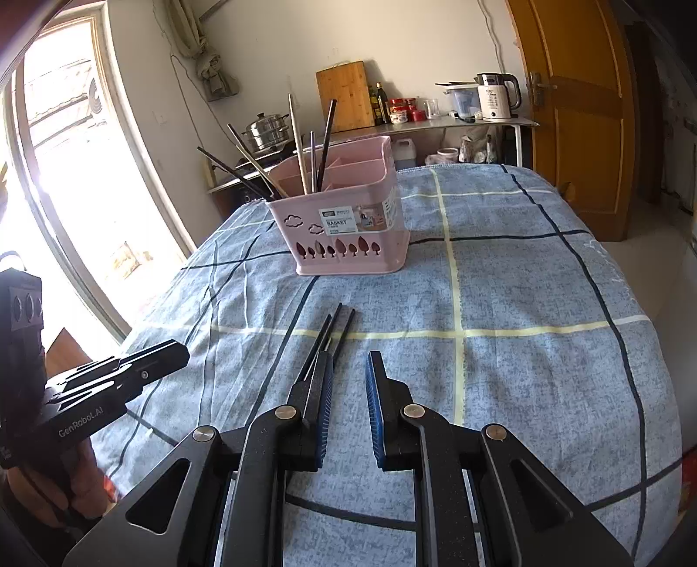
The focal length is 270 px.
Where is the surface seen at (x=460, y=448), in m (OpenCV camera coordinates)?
(0.034, 0.046, 0.065)

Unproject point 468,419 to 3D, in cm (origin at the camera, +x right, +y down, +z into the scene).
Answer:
(8.7, 8.9, 16.1)

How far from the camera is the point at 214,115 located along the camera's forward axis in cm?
137.0

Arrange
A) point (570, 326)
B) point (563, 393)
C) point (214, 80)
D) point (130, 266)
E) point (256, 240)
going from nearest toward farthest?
point (563, 393) → point (570, 326) → point (256, 240) → point (214, 80) → point (130, 266)

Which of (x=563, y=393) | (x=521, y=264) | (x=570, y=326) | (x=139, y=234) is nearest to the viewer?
(x=563, y=393)

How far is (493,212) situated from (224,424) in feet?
1.426

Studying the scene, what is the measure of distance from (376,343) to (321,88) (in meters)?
1.689

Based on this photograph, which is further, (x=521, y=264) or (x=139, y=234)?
(x=139, y=234)

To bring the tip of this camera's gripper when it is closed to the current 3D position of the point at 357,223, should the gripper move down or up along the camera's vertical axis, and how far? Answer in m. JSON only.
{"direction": "up", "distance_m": 0.111}

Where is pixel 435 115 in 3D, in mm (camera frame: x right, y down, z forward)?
(493, -984, 1196)

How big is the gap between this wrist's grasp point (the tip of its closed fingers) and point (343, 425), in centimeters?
8.7

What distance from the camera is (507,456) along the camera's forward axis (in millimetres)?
54

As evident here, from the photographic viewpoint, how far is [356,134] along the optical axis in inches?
47.48

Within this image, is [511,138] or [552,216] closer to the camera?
[552,216]

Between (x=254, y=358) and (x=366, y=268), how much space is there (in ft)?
0.543

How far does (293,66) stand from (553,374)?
1921mm

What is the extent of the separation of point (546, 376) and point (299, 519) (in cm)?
21.2

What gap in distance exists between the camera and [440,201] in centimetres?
41.3

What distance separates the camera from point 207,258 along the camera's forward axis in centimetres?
50.3

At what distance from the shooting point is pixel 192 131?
123.3 cm

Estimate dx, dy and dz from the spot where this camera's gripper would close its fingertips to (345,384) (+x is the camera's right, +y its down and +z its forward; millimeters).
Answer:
(-2, 40, 86)

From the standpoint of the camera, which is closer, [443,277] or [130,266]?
[443,277]

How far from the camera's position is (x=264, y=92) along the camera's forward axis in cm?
137.8

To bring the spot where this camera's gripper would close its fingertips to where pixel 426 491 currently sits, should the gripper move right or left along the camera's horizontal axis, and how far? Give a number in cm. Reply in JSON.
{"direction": "right", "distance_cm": 1.8}

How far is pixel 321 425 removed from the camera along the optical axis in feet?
0.253

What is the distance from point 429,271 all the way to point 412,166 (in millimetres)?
1375

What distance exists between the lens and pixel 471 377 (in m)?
0.185
